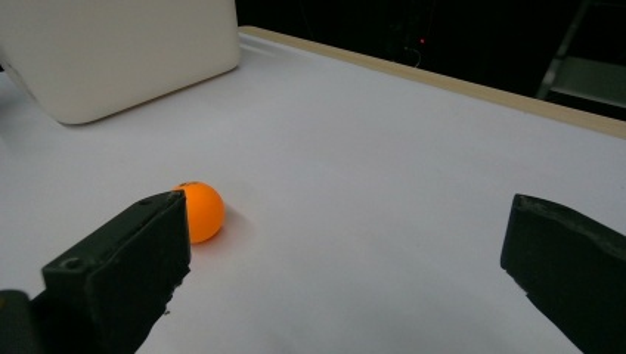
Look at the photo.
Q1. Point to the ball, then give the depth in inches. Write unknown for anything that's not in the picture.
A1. (200,211), 8 inches

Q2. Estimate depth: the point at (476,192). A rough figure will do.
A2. Approximately 10 inches.

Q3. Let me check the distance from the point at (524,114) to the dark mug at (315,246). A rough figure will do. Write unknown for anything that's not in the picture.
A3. unknown

